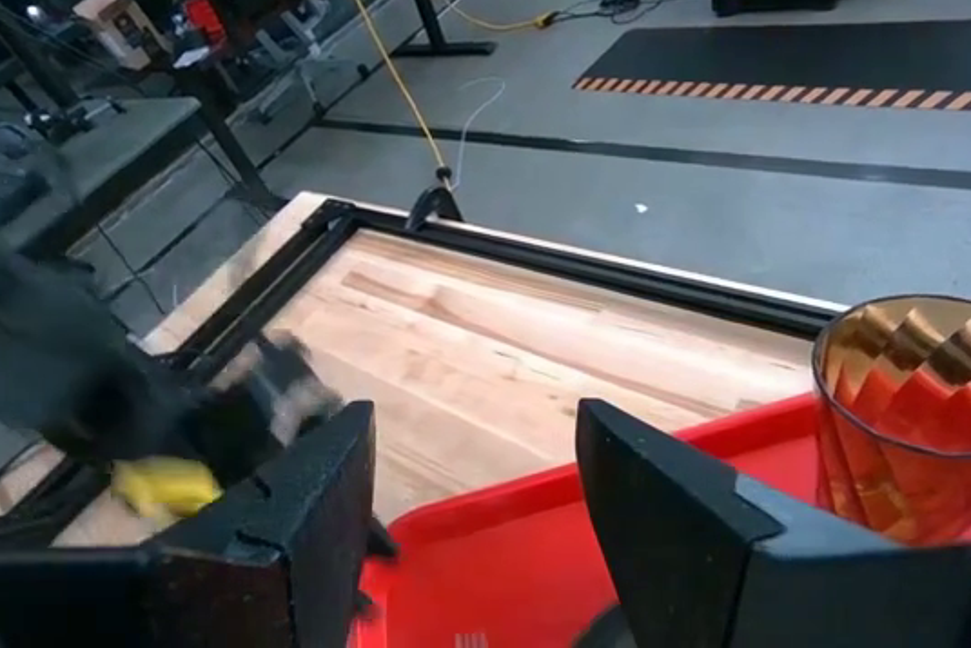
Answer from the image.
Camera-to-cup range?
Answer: 0.288 metres.
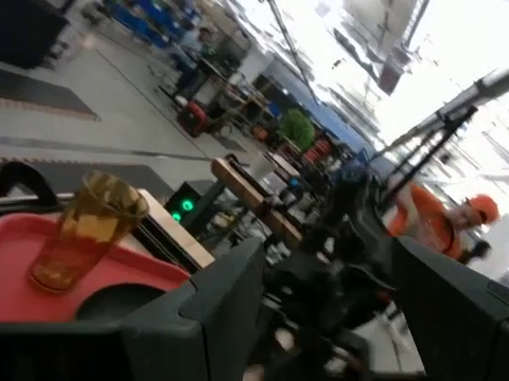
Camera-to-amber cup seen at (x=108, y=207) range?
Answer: 0.421 metres.
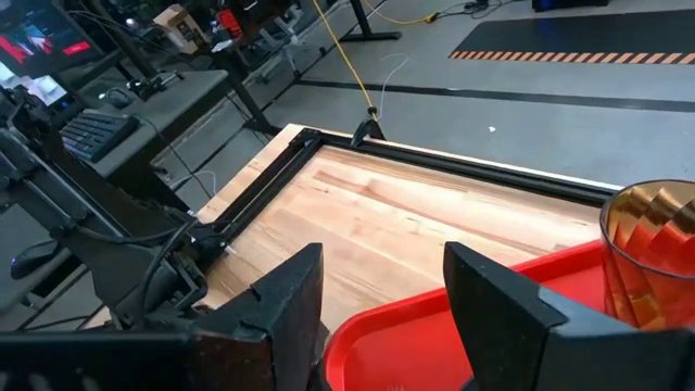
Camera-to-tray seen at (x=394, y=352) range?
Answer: 0.432 metres.
